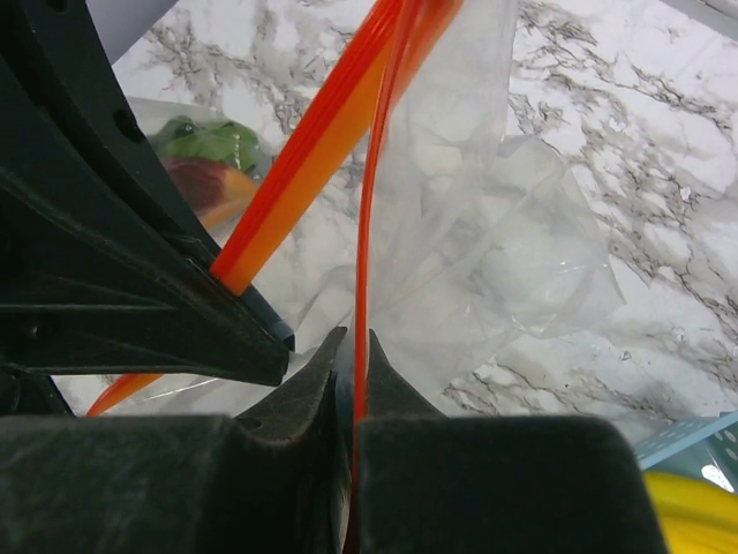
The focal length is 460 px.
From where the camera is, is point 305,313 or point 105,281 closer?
point 105,281

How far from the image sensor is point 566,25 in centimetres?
44.7

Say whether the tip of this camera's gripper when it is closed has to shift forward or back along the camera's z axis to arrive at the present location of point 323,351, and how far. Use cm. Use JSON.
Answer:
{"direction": "back", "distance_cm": 3.2}

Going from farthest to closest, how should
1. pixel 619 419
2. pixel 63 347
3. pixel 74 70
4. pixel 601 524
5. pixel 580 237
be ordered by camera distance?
pixel 580 237 > pixel 619 419 > pixel 63 347 > pixel 74 70 > pixel 601 524

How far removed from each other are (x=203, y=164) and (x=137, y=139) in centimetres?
30.7

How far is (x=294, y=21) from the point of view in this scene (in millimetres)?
519

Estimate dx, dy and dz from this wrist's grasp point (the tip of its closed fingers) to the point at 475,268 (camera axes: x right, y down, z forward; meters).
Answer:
(0.098, -0.028, 0.249)

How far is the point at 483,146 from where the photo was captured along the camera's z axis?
413mm

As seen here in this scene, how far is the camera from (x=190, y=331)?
0.127 meters

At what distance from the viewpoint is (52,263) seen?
118 mm

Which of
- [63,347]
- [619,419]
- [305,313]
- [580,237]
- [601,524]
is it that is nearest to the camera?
[601,524]

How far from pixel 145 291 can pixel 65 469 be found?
0.316 feet

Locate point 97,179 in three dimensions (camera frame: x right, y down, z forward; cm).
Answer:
(-6.7, -2.5, 11.1)

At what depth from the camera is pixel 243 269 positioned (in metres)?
0.122

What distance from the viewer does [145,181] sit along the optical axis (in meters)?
0.121

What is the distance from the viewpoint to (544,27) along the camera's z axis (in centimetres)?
45.2

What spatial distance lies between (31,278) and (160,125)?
33.9 cm

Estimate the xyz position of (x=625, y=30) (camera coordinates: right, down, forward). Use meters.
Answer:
(0.246, -0.240, 0.433)

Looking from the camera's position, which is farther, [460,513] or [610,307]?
[610,307]

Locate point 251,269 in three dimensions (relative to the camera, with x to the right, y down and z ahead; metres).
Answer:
(-0.032, -0.003, 0.123)

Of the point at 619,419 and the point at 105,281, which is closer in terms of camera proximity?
the point at 105,281

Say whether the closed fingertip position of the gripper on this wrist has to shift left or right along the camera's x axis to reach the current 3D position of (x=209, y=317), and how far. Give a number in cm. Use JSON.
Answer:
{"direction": "left", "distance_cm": 3.7}

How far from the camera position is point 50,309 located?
0.120 m

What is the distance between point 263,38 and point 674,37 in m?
0.425

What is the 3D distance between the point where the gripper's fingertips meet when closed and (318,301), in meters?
0.289

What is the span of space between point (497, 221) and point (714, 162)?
193mm

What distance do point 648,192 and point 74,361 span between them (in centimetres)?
43.4
